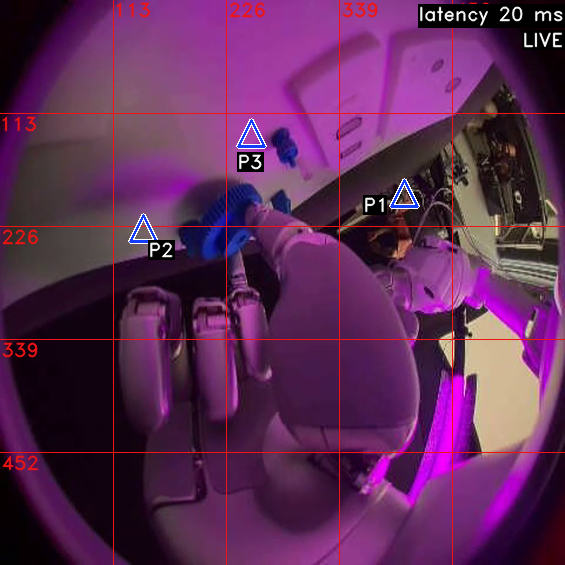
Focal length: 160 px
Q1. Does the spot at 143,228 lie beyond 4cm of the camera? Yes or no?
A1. yes

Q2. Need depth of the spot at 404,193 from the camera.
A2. 93.4cm

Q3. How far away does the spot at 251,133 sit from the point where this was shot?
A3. 7.7cm

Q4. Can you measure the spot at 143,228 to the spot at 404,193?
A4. 147.5cm

